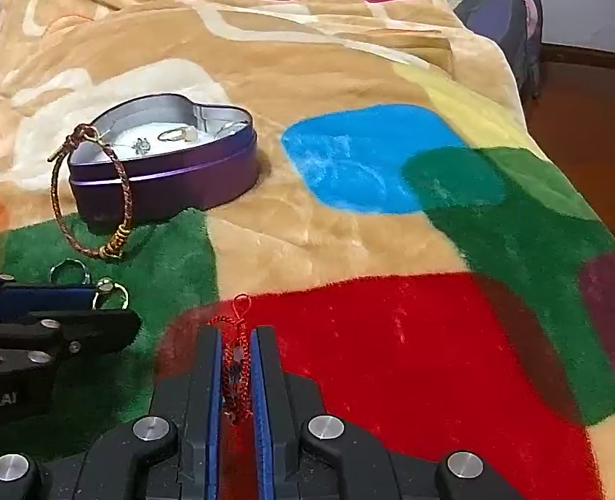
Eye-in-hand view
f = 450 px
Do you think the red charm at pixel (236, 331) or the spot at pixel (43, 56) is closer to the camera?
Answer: red charm at pixel (236, 331)
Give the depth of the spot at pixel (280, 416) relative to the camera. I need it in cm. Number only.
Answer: 8.4
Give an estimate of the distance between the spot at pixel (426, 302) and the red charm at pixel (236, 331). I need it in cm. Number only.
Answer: 7.3
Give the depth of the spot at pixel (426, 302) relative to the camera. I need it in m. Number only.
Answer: 0.167
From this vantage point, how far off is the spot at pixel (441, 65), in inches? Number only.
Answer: 17.6
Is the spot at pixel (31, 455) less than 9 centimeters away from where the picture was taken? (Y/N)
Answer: N
